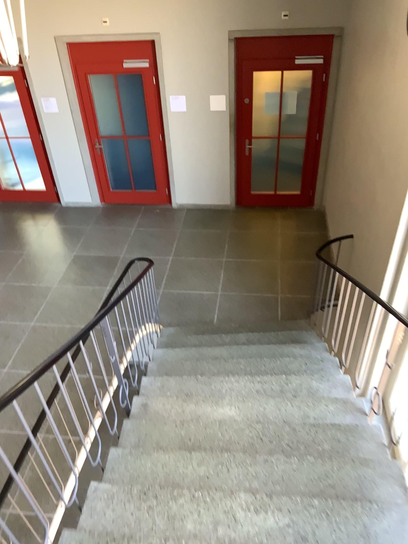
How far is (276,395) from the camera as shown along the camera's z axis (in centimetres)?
328

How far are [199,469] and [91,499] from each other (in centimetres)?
59

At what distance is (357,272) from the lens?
4.25m

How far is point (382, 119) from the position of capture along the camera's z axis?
3.62 metres

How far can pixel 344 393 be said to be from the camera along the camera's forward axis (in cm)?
332

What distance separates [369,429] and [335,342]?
1.07 m

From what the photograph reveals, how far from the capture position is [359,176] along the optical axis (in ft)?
14.1

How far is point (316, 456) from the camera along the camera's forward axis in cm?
260

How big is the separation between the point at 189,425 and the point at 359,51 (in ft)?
12.9

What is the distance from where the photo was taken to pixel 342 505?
215 cm

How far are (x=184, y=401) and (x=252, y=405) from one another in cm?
48

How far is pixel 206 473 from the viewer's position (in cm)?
243

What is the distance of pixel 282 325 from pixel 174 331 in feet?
3.82

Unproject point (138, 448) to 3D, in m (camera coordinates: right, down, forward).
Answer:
(-0.39, 1.09, 2.72)

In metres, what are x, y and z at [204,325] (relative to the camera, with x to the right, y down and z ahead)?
(0.01, 0.62, 4.80)

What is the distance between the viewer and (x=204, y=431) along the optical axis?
286 centimetres

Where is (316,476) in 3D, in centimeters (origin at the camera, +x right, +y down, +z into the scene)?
(61, 112, 242)
